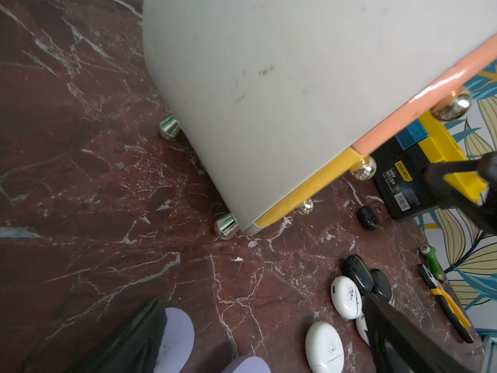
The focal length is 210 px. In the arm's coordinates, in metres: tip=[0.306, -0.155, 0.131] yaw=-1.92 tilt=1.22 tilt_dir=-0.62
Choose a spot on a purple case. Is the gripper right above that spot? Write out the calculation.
Purple case: at (179, 335)
Spot straight below the gripper: (189, 324)
Offset right in the picture ≈ -0.007 m
Offset up in the picture ≈ -0.008 m
Picture right, in the arm's axes = (cos(yaw), sin(yaw)) = (cos(-1.92), sin(-1.92)) = (-0.342, -0.940)
Picture up, in the arm's axes = (-sin(yaw), cos(yaw)) = (0.940, -0.342)
Move = offset right × picture right + offset up × picture up = -0.007 × (-0.342, -0.940) + (-0.008) × (0.940, -0.342) = (-0.005, 0.009) m
Target = tip + move = (0.306, -0.155) + (-0.005, 0.009) = (0.301, -0.146) m
Length of the move = √((-0.005)² + 0.009²) = 0.010 m
Lined up (within 0.02 m)? 0.010 < 0.02, so yes
